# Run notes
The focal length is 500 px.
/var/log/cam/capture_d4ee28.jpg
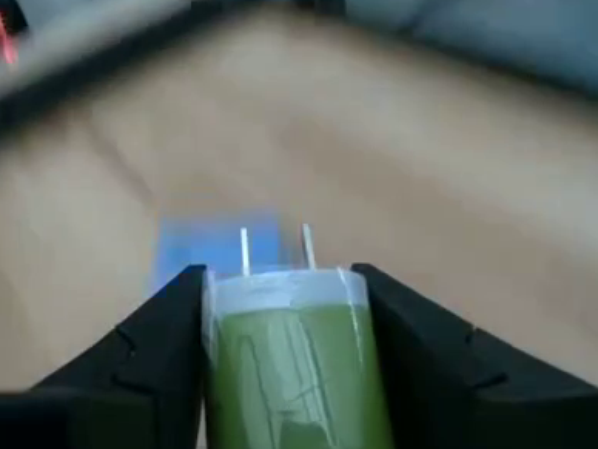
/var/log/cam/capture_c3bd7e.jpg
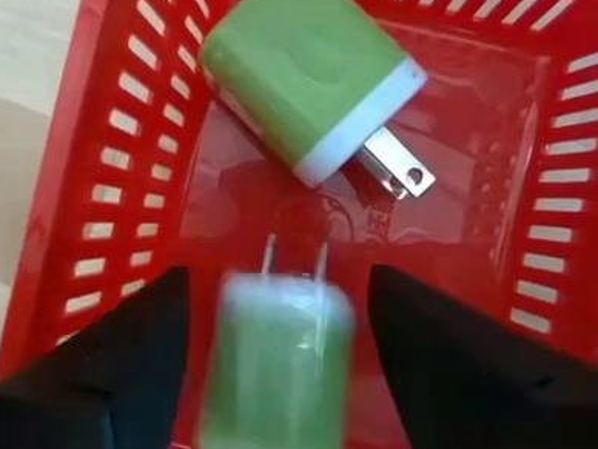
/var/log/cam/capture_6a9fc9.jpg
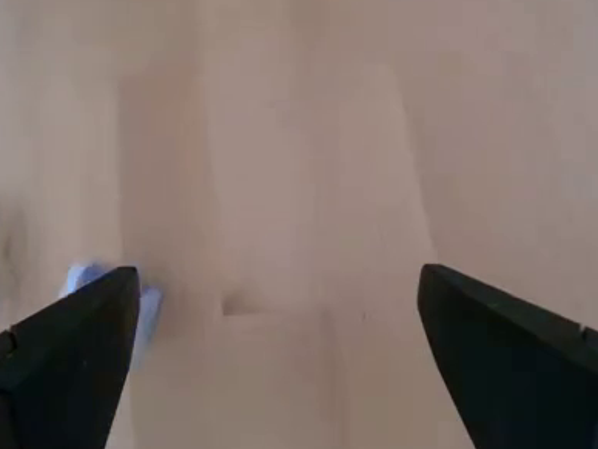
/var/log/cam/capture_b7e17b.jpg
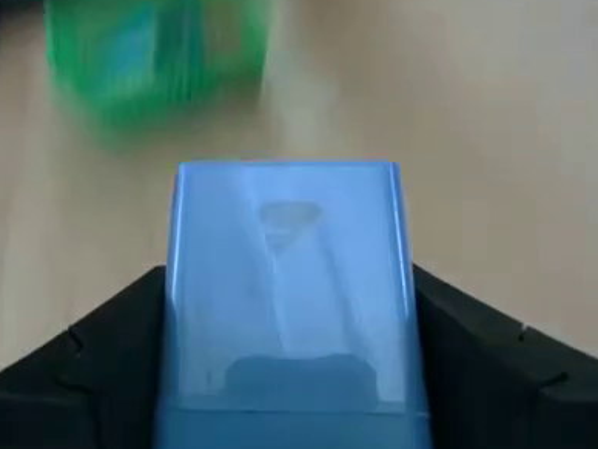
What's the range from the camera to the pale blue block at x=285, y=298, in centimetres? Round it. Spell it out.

Nine centimetres

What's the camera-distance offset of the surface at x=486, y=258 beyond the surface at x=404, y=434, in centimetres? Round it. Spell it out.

Seventeen centimetres

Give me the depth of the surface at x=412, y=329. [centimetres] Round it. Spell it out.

Nine centimetres

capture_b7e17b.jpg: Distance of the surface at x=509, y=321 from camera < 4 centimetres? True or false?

False

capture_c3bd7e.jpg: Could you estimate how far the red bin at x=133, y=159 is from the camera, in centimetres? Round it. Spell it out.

Ten centimetres

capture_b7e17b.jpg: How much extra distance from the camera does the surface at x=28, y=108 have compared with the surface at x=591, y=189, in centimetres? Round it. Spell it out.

Six centimetres

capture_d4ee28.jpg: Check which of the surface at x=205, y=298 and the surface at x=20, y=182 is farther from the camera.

The surface at x=20, y=182

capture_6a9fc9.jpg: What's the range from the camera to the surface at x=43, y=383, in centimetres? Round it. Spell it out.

Six centimetres

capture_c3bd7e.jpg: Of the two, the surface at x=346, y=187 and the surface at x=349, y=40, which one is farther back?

The surface at x=346, y=187

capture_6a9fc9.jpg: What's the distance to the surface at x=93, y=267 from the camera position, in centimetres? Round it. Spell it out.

Twenty-three centimetres

